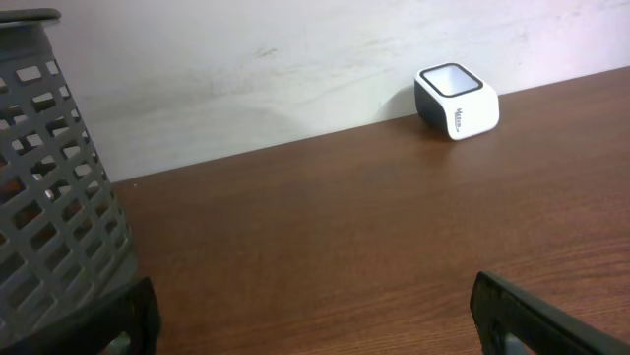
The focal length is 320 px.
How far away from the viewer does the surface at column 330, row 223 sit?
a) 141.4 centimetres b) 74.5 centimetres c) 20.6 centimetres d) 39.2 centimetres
d
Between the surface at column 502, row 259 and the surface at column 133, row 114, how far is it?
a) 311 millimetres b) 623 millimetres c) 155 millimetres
b
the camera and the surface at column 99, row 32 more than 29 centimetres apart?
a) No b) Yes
b
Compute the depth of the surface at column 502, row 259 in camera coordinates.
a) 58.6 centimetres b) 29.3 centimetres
b
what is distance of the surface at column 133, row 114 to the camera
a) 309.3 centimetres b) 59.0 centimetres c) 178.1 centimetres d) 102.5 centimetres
b
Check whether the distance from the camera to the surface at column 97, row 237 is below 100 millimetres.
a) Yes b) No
b
